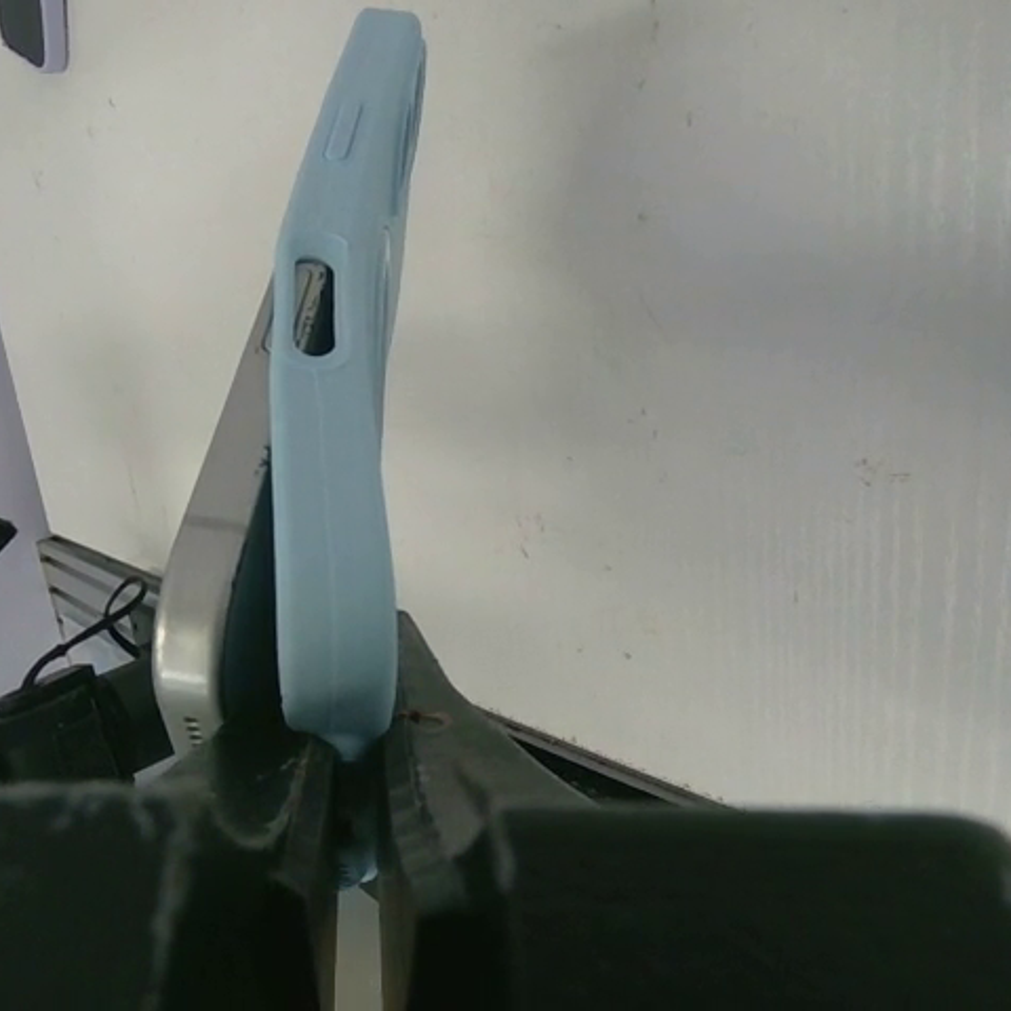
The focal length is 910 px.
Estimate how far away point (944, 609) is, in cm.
20.3
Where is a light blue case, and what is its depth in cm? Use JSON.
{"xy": [350, 190], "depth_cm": 11.9}
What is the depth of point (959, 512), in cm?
19.5
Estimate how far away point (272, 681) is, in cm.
9.7
